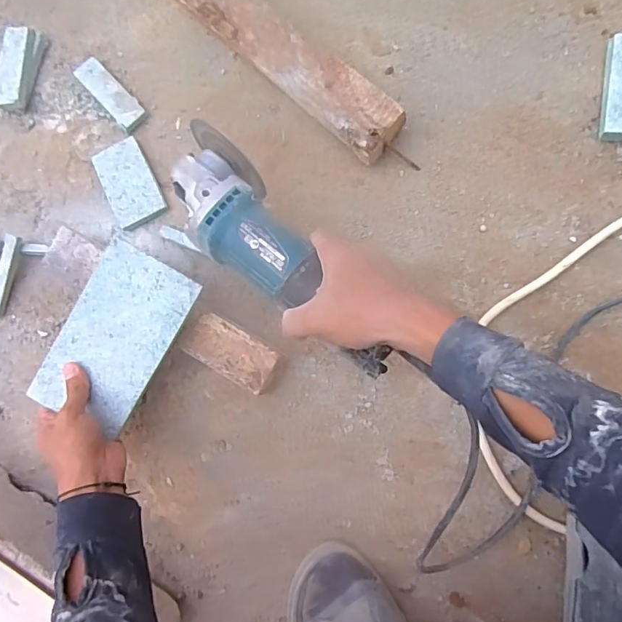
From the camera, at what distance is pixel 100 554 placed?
1.207 feet

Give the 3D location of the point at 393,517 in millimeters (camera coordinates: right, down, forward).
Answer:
(87, 219, 498)

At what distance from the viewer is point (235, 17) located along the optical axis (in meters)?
0.559

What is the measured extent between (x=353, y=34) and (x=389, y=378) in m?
0.393

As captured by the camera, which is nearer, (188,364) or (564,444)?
(564,444)

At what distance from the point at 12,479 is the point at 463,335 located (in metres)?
0.540

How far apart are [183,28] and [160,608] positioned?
0.665 metres

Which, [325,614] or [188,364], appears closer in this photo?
[325,614]

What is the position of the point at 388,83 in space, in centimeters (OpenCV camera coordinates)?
(8.6, -25.2, 55.5)

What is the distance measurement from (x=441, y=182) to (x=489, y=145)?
0.064 m

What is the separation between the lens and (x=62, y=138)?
60.5 cm

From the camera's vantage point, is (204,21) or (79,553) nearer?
(79,553)

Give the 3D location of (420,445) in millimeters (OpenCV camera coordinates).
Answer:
(116, 144, 505)

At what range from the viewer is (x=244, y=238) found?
390 mm

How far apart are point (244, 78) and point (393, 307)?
401mm

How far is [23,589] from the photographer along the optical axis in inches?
16.90

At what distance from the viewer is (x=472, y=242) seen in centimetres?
51.9

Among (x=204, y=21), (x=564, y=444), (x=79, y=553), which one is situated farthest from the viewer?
(x=204, y=21)

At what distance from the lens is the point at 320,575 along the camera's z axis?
0.474 m

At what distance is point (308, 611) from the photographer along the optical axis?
1.535ft

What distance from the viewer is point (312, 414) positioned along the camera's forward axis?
521 millimetres

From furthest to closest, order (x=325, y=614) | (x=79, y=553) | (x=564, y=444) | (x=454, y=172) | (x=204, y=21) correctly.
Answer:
(x=204, y=21) > (x=454, y=172) > (x=325, y=614) > (x=79, y=553) > (x=564, y=444)

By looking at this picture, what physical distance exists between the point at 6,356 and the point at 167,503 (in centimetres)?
26.4
